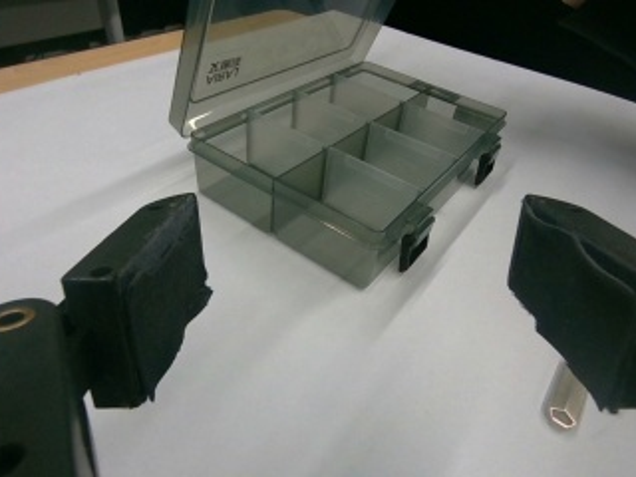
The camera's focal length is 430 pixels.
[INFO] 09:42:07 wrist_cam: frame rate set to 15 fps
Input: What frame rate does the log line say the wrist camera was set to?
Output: 15 fps
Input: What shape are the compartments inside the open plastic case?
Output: The compartments are rectangular.
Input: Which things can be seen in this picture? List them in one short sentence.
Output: An open, see-through grey plastic case with compartments, a small metal piece and two dark gripper fingers are in view over a white surface.
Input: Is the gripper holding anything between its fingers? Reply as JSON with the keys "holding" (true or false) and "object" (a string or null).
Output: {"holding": false, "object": null}
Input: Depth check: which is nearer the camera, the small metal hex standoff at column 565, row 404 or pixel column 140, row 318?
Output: pixel column 140, row 318
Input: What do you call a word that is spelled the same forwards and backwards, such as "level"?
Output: It is called a palindrome.
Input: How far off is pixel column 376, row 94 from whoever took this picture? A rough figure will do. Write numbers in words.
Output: thirty-three centimetres
